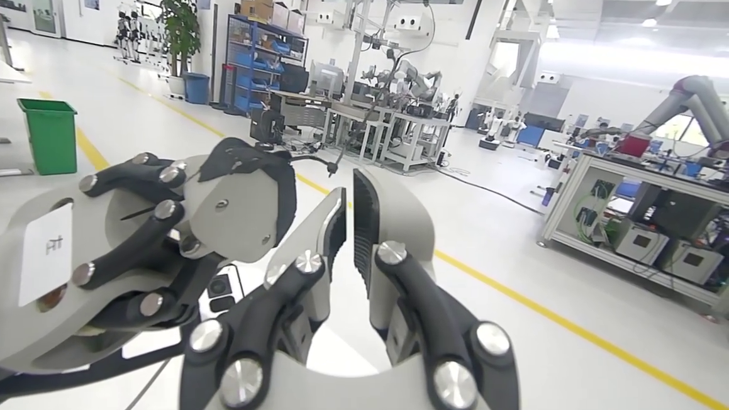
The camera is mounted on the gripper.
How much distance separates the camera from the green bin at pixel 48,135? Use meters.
1.829 m
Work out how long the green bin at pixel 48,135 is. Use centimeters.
52.3 cm
